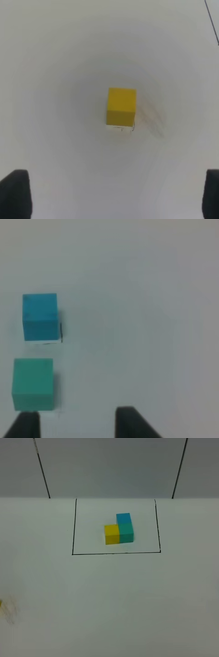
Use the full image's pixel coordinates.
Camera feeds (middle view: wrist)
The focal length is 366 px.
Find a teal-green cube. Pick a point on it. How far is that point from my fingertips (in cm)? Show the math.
Where the fingertips would meet: pixel (69, 426), depth ~ 12.0 cm
Teal-green cube: pixel (32, 382), depth ~ 36.3 cm
Ahead = object depth - fingertip depth = 36.3 - 12.0 = 24.3 cm
Right of the fingertips ~ -3.2 cm
Down from the fingertips ~ 1.8 cm
Straight-line distance = sqrt(ahead**2 + right**2 + down**2) = sqrt(24.3**2 + (-3.2)**2 + 1.8**2) = 24.6 cm
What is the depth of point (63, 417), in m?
0.382
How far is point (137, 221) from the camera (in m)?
0.595
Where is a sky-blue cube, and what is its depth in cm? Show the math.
Location: (40, 315)
Edge pixels: (40, 294), (41, 341)
Span in pixels = sqrt((41 - 40)**2 + (341 - 294)**2) = 47 px
Actual span ~ 5.6 cm
Distance from the camera = focal length * actual span / span in pixels = 366 * 5.6 / 47 = 43.6 cm
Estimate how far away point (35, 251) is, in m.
0.544
